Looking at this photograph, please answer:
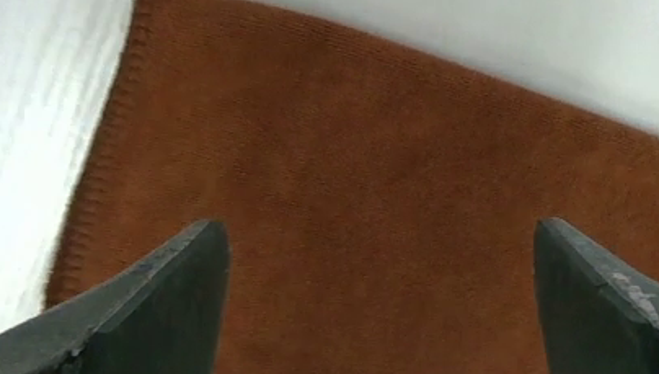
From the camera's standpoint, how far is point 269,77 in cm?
25.9

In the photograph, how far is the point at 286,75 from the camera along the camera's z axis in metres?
0.26

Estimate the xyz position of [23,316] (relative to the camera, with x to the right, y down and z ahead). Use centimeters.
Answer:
(-11.1, 4.7, 26.9)

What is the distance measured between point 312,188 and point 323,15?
0.07m

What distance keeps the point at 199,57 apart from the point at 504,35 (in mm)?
117

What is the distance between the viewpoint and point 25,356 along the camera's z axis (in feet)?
0.28

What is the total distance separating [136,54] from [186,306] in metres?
0.15

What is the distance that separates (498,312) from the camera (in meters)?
0.29

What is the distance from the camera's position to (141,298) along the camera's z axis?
10.2 centimetres

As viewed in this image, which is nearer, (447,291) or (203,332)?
(203,332)

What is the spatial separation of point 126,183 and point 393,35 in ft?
0.37

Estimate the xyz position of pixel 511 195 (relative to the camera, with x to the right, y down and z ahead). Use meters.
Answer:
(0.074, 0.003, 0.280)

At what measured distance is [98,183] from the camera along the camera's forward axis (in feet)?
0.85

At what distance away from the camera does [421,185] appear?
0.903 ft

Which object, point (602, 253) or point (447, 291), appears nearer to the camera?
point (602, 253)

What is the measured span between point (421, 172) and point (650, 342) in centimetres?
19.4

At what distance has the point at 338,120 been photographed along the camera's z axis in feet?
0.87

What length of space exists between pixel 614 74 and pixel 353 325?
14.8cm

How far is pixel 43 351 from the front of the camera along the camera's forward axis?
8.5 centimetres

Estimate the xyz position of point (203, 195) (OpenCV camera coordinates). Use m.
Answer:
(-0.046, 0.003, 0.265)

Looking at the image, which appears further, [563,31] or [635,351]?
[563,31]

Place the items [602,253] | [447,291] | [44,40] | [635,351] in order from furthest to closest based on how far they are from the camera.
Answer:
1. [447,291]
2. [44,40]
3. [602,253]
4. [635,351]

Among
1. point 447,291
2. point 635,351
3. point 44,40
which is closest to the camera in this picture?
point 635,351
